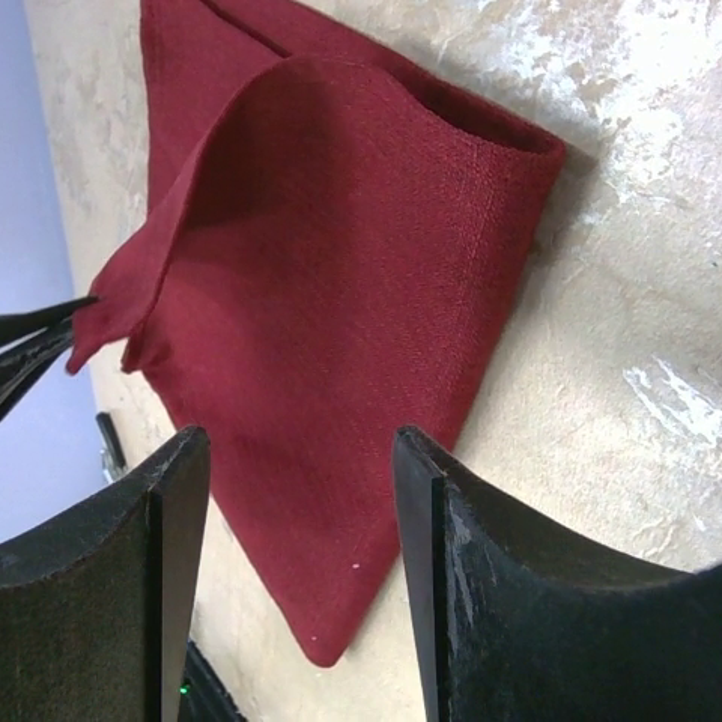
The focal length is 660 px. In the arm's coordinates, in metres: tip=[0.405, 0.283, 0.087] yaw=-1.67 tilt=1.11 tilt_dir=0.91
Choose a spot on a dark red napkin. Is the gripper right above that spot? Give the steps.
Dark red napkin: pixel (306, 289)
Spot straight below the gripper: (522, 376)
Offset right in the picture ≈ -0.102 m
Offset up in the picture ≈ 0.002 m
Picture right, in the arm's axes = (cos(yaw), sin(yaw)) = (cos(-1.67), sin(-1.67)) = (-0.099, -0.995)
Picture up, in the arm's axes = (-sin(yaw), cos(yaw)) = (0.995, -0.099)
Move = offset right · picture right + offset up · picture up = -0.102 · (-0.099, -0.995) + 0.002 · (0.995, -0.099) = (0.012, 0.101) m
New position = tip + move = (0.405, 0.283) + (0.012, 0.101) = (0.417, 0.384) m
Distance to move = √(0.012² + 0.101²) = 0.102 m
Lined up (within 0.02 m)? 0.102 ≥ 0.02, so no
